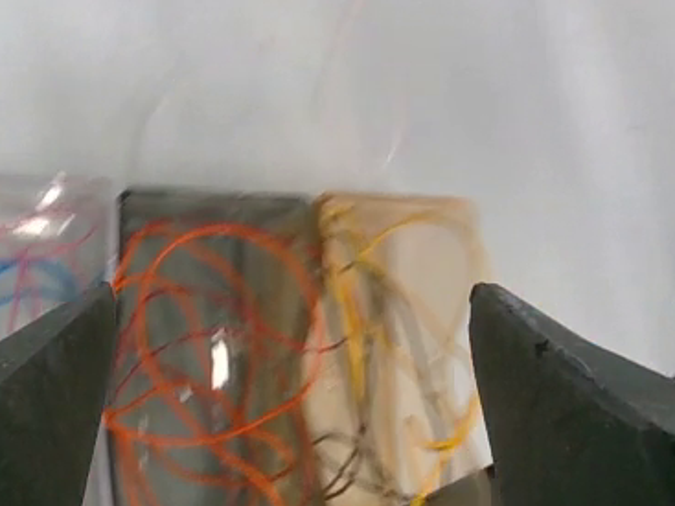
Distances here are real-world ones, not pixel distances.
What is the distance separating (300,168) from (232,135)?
0.128 ft

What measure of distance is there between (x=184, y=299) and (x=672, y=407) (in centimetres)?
25.9

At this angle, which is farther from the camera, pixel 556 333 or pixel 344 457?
pixel 344 457

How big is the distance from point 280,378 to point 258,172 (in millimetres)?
99

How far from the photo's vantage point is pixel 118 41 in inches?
12.62

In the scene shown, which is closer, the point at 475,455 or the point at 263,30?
the point at 263,30

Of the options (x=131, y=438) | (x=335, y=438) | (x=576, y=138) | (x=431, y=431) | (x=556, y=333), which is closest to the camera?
(x=556, y=333)

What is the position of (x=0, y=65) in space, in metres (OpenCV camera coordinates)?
(-0.145, -0.081, 0.295)

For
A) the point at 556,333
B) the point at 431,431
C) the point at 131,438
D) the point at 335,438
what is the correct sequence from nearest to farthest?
the point at 556,333, the point at 131,438, the point at 335,438, the point at 431,431

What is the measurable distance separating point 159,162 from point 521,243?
21.9cm

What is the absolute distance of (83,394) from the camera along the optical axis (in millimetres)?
123

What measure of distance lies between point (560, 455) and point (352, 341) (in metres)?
0.259

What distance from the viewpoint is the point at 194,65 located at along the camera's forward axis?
0.337 meters

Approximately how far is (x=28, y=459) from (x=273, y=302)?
0.240 meters

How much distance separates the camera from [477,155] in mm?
418

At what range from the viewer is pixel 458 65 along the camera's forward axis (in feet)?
1.368

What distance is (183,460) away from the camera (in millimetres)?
314

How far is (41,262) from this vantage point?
296 millimetres

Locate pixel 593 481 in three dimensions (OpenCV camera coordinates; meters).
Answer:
(0.031, 0.028, 0.091)

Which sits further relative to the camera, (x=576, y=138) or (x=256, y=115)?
(x=576, y=138)

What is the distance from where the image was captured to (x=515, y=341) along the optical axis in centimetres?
12.1

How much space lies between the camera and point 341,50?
0.379 m

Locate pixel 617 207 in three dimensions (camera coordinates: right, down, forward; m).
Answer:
(0.179, -0.030, 0.471)
